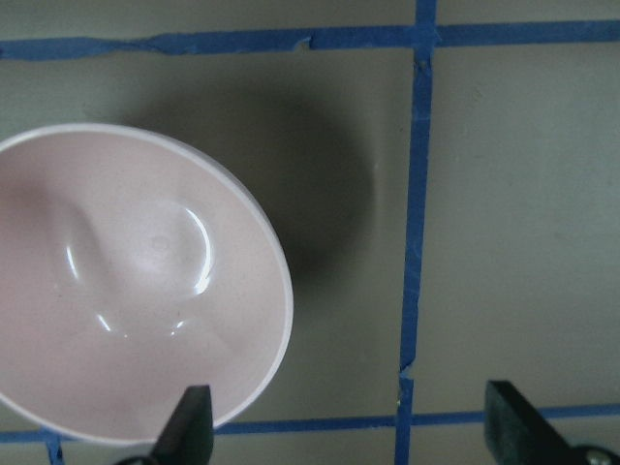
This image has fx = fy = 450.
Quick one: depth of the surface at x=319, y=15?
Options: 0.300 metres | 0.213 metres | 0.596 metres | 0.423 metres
0.213 metres
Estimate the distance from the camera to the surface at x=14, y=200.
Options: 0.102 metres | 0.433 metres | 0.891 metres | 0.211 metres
0.211 metres
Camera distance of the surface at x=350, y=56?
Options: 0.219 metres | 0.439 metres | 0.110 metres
0.219 metres
